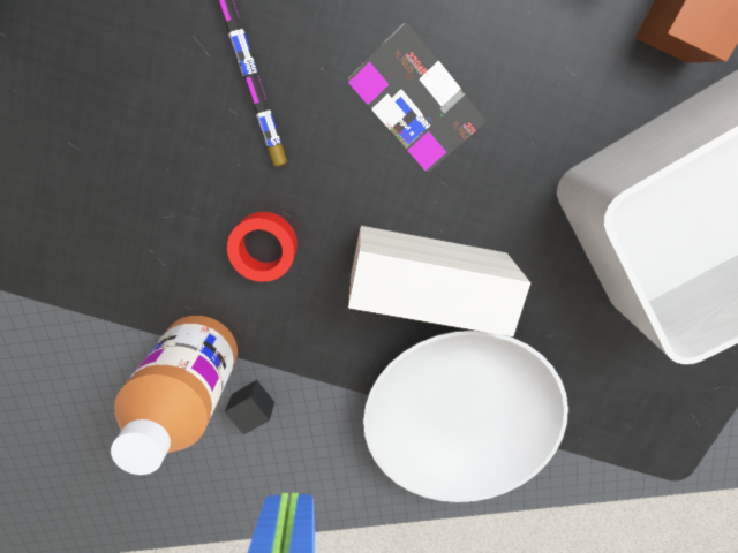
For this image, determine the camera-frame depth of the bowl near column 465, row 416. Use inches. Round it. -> 18 in
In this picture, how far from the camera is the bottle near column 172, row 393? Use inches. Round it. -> 13 in
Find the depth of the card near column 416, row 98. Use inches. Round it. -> 14 in
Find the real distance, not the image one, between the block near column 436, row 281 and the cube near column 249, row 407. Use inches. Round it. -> 7 in
